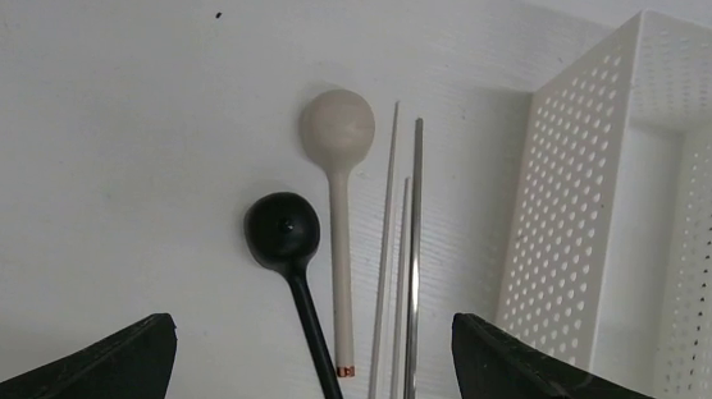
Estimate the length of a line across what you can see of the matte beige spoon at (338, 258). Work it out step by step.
Physical size ≈ 17.2 cm
Opposite edges: (338, 90), (338, 375)
Size in the image = 375 - 90 = 285 px
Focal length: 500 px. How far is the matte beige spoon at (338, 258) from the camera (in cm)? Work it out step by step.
Depth = focal length · physical size / size in the image = 500 · 17.2 / 285 = 30.2 cm
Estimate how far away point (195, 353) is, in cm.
29.8
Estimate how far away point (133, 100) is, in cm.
30.4
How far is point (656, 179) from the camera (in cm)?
34.7
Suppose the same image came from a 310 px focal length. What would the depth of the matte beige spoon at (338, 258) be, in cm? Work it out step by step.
Depth = focal length · physical size / size in the image = 310 · 17.2 / 285 = 18.7 cm
